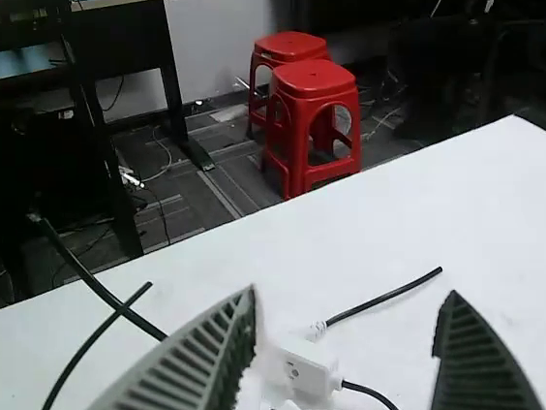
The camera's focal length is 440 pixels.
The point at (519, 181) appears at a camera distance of 0.43 metres.
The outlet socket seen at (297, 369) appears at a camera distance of 0.28 metres.
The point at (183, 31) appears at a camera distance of 1.37 metres.
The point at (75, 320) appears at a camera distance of 0.31 metres.
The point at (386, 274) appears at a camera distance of 0.35 metres.
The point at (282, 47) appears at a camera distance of 1.07 metres.
